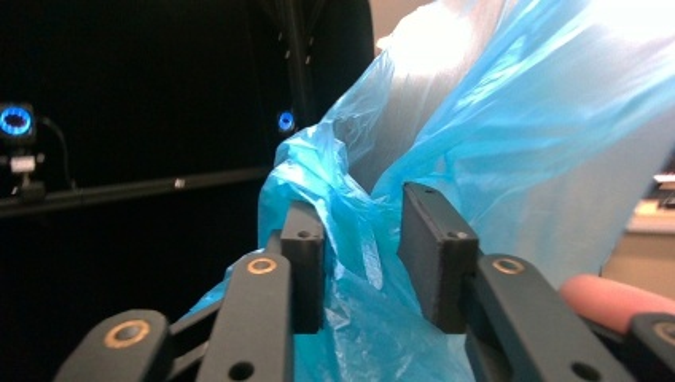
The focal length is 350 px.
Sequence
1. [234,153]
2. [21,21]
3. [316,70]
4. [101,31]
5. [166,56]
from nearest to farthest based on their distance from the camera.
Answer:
[21,21]
[101,31]
[166,56]
[234,153]
[316,70]

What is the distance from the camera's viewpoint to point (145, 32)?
1080 mm

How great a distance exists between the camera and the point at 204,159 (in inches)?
49.80

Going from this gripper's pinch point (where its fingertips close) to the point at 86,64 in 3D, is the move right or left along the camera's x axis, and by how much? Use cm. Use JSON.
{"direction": "left", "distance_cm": 70.6}

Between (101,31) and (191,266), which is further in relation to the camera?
(191,266)

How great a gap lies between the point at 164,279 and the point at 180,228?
0.18 metres

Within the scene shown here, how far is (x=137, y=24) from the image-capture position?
1.06 m

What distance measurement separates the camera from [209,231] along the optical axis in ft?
4.22

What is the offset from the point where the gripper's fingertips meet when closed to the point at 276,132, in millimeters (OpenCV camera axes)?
(-276, -264, 1428)

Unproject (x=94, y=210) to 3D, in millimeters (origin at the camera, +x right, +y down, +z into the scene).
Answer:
(-707, 59, 1005)

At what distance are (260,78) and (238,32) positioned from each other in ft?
0.64

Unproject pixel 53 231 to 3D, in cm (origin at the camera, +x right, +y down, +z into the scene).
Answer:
(-77.8, 11.3, 94.3)

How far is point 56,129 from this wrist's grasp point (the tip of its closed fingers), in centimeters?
110.7

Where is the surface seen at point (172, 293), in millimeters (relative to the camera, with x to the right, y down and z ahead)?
(-565, 356, 1189)

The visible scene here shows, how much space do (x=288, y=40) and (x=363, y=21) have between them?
14.18 inches

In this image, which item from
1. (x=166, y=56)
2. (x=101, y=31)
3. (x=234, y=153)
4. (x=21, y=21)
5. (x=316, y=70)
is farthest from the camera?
(x=316, y=70)

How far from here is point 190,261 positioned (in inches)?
48.57

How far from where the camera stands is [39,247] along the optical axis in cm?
92.4

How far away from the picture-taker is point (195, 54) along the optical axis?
1.22 metres

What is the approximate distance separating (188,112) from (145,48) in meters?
0.23

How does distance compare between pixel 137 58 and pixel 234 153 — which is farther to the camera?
pixel 234 153

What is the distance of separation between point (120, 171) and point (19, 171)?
230 millimetres

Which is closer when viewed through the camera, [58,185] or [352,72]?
[58,185]

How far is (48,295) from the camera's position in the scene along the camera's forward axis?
941 millimetres

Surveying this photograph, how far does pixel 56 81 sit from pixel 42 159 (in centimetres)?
21.0

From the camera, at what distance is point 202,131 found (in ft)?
4.11

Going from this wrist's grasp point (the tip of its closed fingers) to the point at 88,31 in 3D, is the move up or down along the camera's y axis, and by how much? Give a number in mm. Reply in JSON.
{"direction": "up", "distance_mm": 452}
